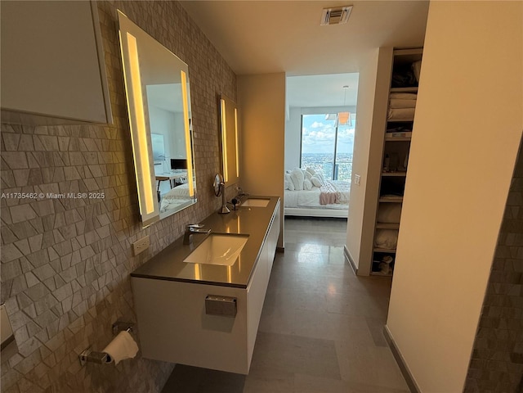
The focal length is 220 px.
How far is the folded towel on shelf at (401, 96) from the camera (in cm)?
241.4
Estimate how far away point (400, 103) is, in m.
2.402
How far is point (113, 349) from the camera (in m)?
0.887
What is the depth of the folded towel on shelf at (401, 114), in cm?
241.2
